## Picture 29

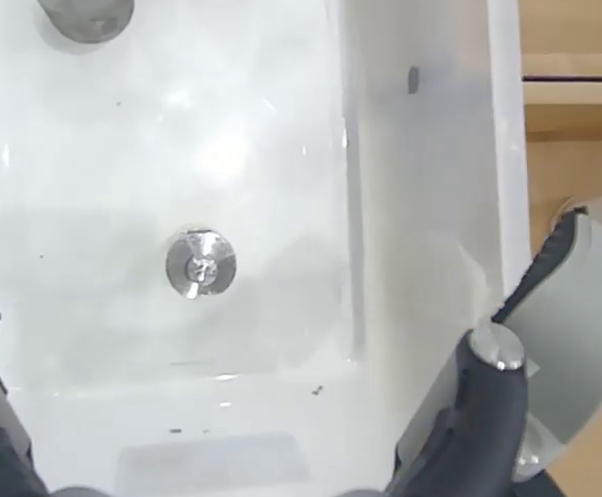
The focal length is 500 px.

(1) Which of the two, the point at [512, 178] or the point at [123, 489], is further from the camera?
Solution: The point at [123, 489].
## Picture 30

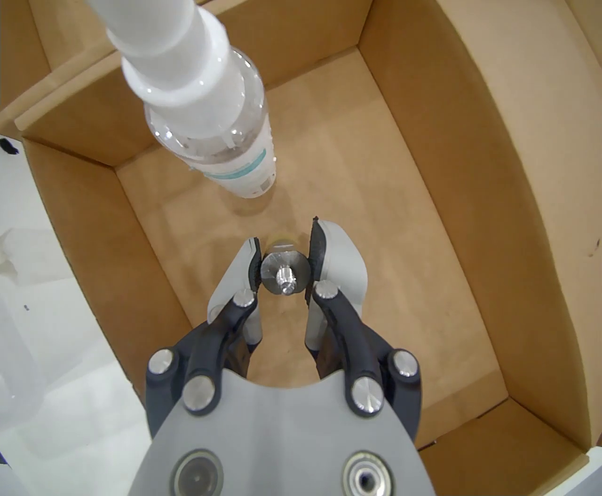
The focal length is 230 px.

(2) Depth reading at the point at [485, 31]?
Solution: 4.0 in.
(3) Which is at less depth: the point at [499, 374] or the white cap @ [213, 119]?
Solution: The white cap @ [213, 119].
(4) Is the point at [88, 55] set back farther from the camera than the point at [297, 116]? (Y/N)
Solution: N.
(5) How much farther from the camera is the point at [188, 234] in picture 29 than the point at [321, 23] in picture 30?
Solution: 3.5 in.
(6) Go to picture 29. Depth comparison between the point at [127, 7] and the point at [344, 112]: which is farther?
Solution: The point at [344, 112].
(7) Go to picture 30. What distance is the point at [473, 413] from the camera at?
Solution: 6.6 in.
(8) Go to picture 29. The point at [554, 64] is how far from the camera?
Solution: 6.7 in.
